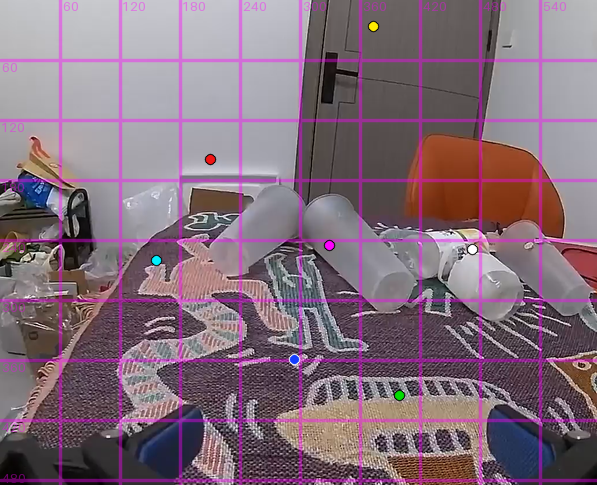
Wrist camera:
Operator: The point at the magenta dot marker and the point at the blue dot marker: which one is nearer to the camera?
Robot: the point at the blue dot marker
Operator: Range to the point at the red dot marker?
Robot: 1928 millimeters
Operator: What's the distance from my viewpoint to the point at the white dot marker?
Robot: 557 millimeters
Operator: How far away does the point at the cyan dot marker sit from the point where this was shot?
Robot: 572 millimeters
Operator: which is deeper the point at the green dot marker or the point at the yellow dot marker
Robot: the point at the yellow dot marker
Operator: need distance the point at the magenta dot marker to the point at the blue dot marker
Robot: 204 millimeters
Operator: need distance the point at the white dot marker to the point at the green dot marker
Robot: 290 millimeters
